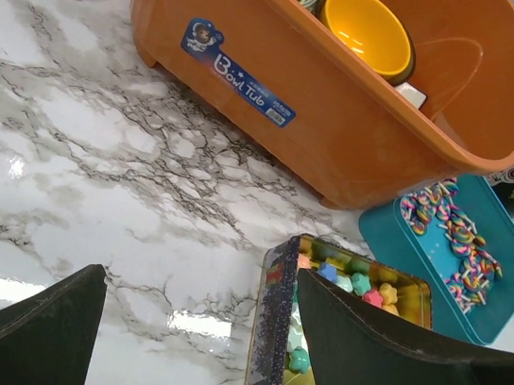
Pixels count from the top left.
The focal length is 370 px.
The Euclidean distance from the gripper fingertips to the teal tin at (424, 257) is 33.1 cm.
